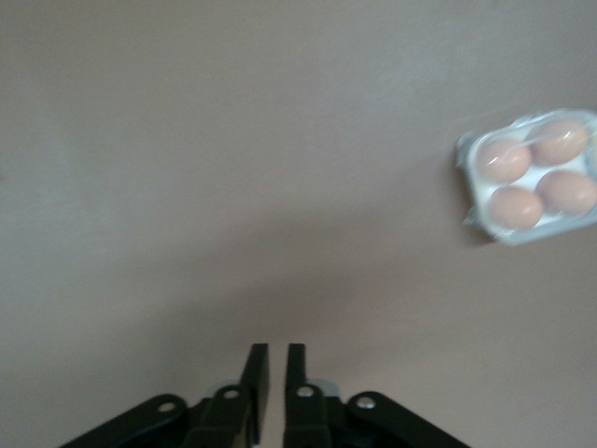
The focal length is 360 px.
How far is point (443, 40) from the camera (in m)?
0.34
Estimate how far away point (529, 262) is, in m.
0.37
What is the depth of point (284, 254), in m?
0.39
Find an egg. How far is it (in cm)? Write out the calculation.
Position in the image: (566, 191)
Edges: (566, 170), (566, 214)
Size in pixels = 214 - 170 = 44 px
Real size ≈ 3.8 cm
Distance = focal length · real size / size in pixels = 360 · 3.8 / 44 = 31.1 cm
